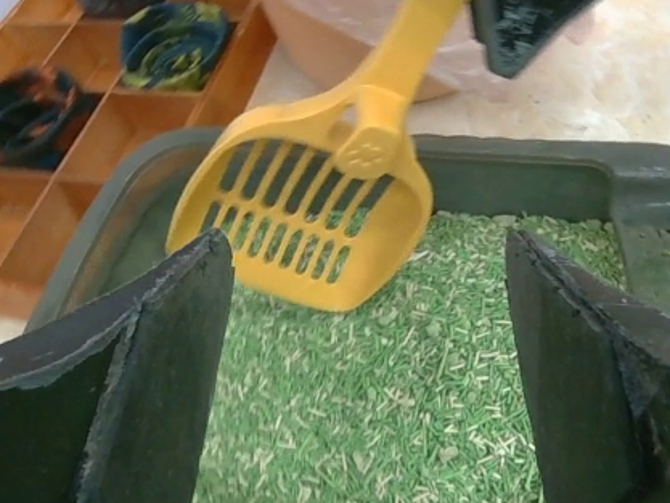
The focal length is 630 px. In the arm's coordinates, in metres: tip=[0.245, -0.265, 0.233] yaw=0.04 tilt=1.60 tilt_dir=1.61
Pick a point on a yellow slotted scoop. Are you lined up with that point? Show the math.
Yellow slotted scoop: at (318, 198)
Spot straight below the gripper: (475, 468)
Offset right in the image ≈ -0.046 m
Offset up in the image ≈ 0.090 m
Image right, in the arm's axes = (cos(yaw), sin(yaw)) = (cos(0.04), sin(0.04)) = (0.999, 0.040)
Image up, in the arm's axes = (-sin(yaw), cos(yaw)) = (-0.040, 0.999)
Move = offset right × image right + offset up × image up = -0.046 × (0.999, 0.040) + 0.090 × (-0.040, 0.999) = (-0.050, 0.088) m
Goal = tip + move = (0.245, -0.265) + (-0.050, 0.088) = (0.195, -0.177) m
Distance to move = √((-0.050)² + 0.088²) = 0.101 m
Lined up (within 0.02 m)? 0.101 ≥ 0.02, so no
